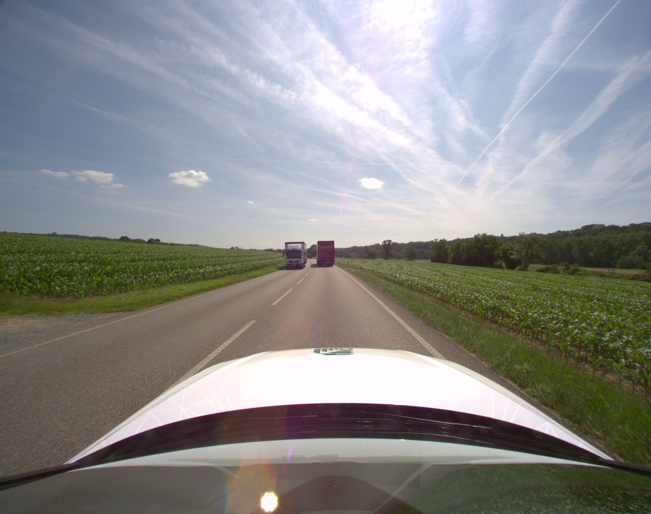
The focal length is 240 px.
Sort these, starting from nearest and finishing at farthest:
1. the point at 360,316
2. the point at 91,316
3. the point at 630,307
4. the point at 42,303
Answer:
1. the point at 360,316
2. the point at 91,316
3. the point at 42,303
4. the point at 630,307

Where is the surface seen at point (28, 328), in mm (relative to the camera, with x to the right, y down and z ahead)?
(-7120, 1708, 5756)

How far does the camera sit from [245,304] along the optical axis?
8.14 m

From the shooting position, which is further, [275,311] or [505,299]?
[505,299]

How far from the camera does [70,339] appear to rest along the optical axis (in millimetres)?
4840

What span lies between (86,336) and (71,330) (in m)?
0.95

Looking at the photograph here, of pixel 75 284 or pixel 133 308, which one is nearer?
pixel 133 308

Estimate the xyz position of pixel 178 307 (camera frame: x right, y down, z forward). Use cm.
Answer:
(-488, 164, 786)

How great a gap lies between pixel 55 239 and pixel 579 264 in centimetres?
10915

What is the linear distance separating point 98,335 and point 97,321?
185cm

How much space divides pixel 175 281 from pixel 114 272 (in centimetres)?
282

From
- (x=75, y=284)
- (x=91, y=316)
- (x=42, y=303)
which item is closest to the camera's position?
(x=91, y=316)

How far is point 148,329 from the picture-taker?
547 centimetres

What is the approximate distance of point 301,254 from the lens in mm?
33233

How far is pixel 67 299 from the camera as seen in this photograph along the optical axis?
883cm

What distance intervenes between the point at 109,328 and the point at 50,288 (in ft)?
24.6

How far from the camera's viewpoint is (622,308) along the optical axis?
10.5 m

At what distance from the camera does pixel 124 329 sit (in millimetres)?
5486

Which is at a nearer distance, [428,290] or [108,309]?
[108,309]

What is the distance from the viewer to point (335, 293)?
33.1ft

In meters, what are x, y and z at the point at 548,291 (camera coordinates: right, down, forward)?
(14.00, 2.30, 15.64)

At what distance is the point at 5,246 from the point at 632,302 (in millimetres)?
44014

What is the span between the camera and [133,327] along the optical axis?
5607 mm
